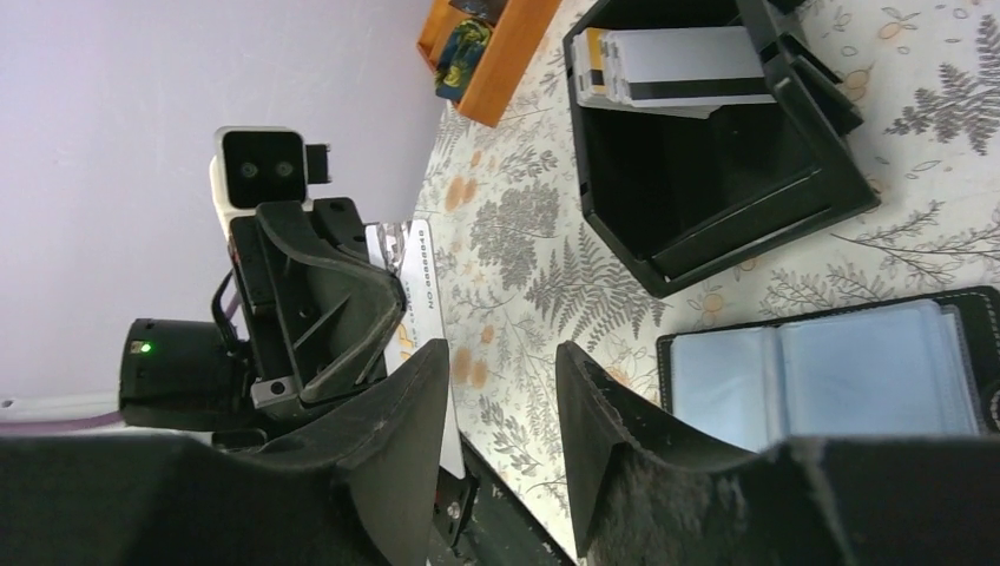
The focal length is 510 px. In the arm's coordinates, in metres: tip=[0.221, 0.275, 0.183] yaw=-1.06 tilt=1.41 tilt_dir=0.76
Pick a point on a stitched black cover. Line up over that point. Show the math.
Stitched black cover: at (977, 300)
Going straight down, the gripper lands at: (805, 402)
Error right in the picture ≈ 0.069 m
Error up in the picture ≈ 0.029 m
Picture right, in the arm's axes = (cos(yaw), sin(yaw)) = (cos(-1.06), sin(-1.06)) = (0.489, -0.872)
Picture up, in the arm's axes = (-sin(yaw), cos(yaw)) = (0.872, 0.489)
Move = error right × picture right + error up × picture up = 0.069 × (0.489, -0.872) + 0.029 × (0.872, 0.489) = (0.059, -0.046) m
Target = tip + move = (0.221, 0.275) + (0.059, -0.046) = (0.280, 0.229) m
Distance to move = √(0.059² + (-0.046)²) = 0.075 m
Lined up before the move (within 0.02 m)? 0.075 ≥ 0.02, so no
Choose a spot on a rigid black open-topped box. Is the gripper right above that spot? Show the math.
Rigid black open-topped box: at (706, 189)
Going straight down, the gripper lands at: (805, 402)
Error right in the picture ≈ -0.031 m
Error up in the picture ≈ 0.134 m
Picture right, in the arm's axes = (cos(yaw), sin(yaw)) = (cos(-1.06), sin(-1.06)) = (0.489, -0.872)
Picture up, in the arm's axes = (-sin(yaw), cos(yaw)) = (0.872, 0.489)
Move = error right × picture right + error up × picture up = -0.031 × (0.489, -0.872) + 0.134 × (0.872, 0.489) = (0.102, 0.093) m
Target = tip + move = (0.221, 0.275) + (0.102, 0.093) = (0.323, 0.368) m
Distance to move = √(0.102² + 0.093²) = 0.138 m
Lined up (within 0.02 m)? 0.138 ≥ 0.02, so no
